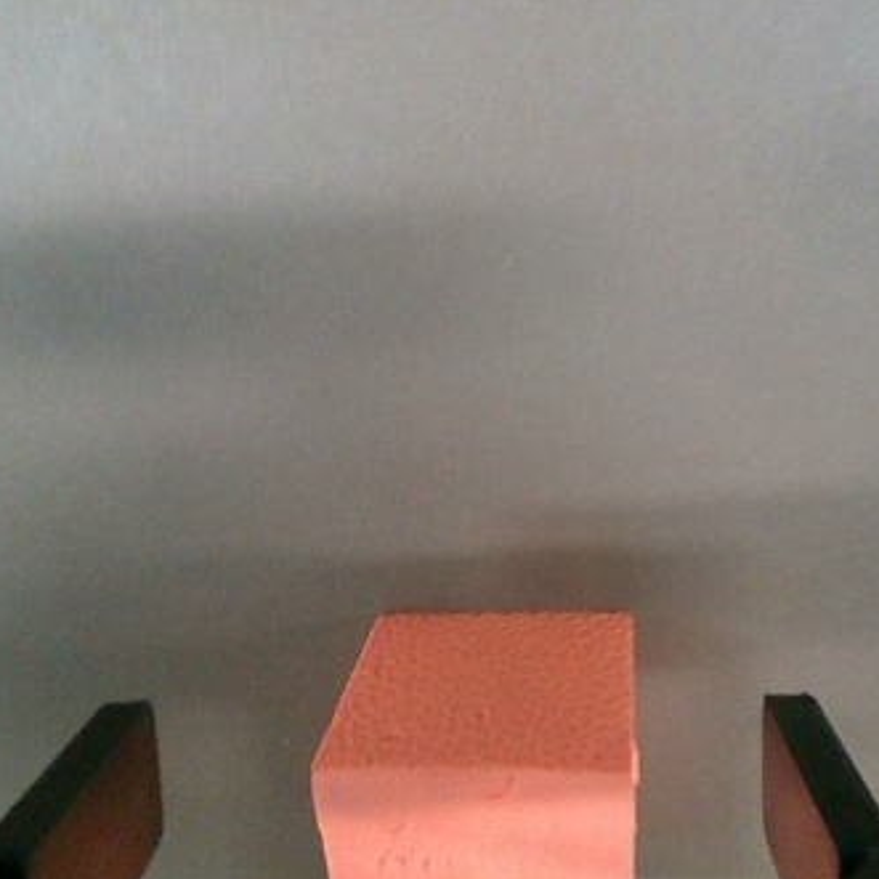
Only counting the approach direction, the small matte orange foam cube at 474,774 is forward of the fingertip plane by 0.6 cm.
